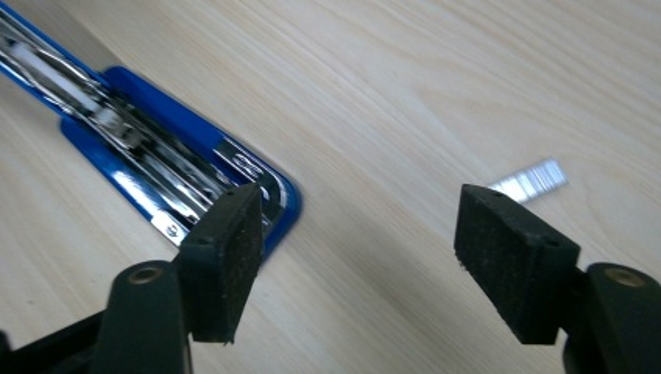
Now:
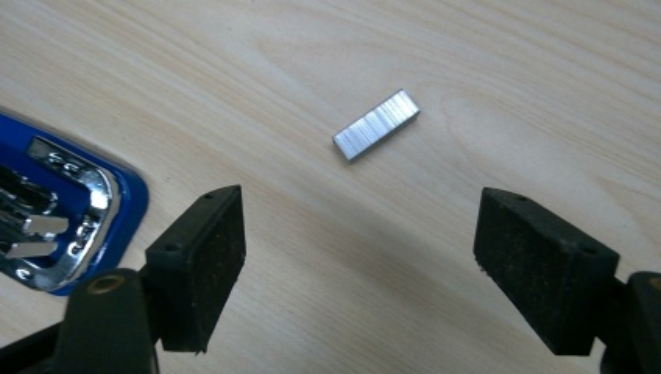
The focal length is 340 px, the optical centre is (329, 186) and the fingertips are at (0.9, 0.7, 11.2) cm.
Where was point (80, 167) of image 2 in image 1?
[254, 168]
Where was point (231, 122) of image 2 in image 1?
[386, 155]
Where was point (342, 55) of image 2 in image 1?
[495, 116]
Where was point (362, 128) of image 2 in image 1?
[509, 185]
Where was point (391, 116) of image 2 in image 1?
[539, 179]
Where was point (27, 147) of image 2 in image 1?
[216, 144]
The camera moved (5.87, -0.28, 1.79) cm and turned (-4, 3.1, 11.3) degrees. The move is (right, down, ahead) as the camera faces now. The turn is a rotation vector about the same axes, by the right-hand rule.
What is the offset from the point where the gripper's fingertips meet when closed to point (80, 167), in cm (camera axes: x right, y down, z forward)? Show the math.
Match in image 1: (254, 168)
Lens distortion: small
Corrected for the turn = (254, 168) rotated by (4, -3.1, -11.3) degrees = (230, 161)
Disparity in x = 230 - 80 = 150 px
Pixels from centre = 230 - 329 = -99 px
Depth = (focal length × move right - pixels from centre × move ahead) / disparity = (340 × 5.87 - (-99) × 1.79) / 150 = (1995.8 - (-177.21)) / 150 = 2173.01 / 150 = 14.5 cm
Right of the camera ≈ -10.8 cm
Down from the camera ≈ -0.8 cm
From the fingertips = (right, down, depth) - fingertips = (-10.8, -0.8, 14.5) - (0.9, 0.7, 11.2) = (-11.7, -1.5, 3.3) cm
Would the fingertips close on that exact spot? no
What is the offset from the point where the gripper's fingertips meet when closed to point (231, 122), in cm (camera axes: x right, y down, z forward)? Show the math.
Match in image 1: (386, 155)
Lens distortion: small
Corrected for the turn = (386, 155) rotated by (4, -3.1, -11.3) degrees = (358, 122)
Disparity in x = 358 - 231 = 127 px
Pixels from centre = 358 - 329 = 29 px
Depth = (focal length × move right - pixels from centre × move ahead) / disparity = (340 × 5.87 - 29 × 1.79) / 127 = (1995.8 - 51.91) / 127 = 1943.89 / 127 = 15.3 cm
Right of the camera = (x - centre x) × depth / focal length = (231 - 329) × 15.3 / 340 = -4.4 cm
Down from the camera = (y - centre y) × depth / focal length = (122 - 186) × 15.3 / 340 = -2.9 cm
From the fingertips = (right, down, depth) - fingertips = (-4.4, -2.9, 15.3) - (0.9, 0.7, 11.2) = (-5.3, -3.6, 4.1) cm
Would the fingertips close on that exact spot? no
